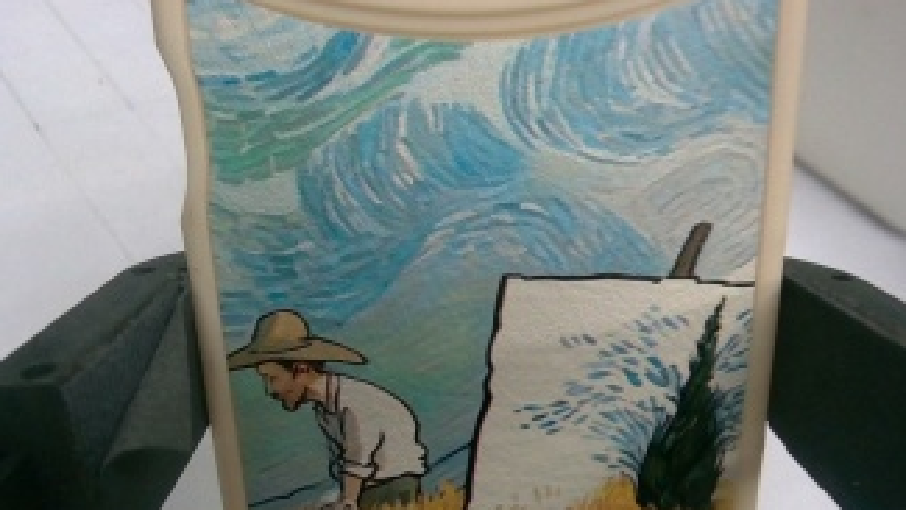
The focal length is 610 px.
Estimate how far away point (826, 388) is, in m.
0.076
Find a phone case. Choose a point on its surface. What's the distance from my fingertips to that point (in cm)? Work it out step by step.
Where the fingertips would meet: at (481, 297), depth ~ 10.8 cm
Phone case: at (489, 160), depth ~ 7.1 cm
Ahead = object depth - fingertip depth = 7.1 - 10.8 = -3.7 cm
Right of the fingertips ~ -0.1 cm
Down from the fingertips ~ -1.5 cm
Total distance = sqrt(ahead**2 + right**2 + down**2) = sqrt((-3.7)**2 + (-0.1)**2 + (-1.5)**2) = 4.0 cm
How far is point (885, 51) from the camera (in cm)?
24.3
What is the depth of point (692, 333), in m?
0.079
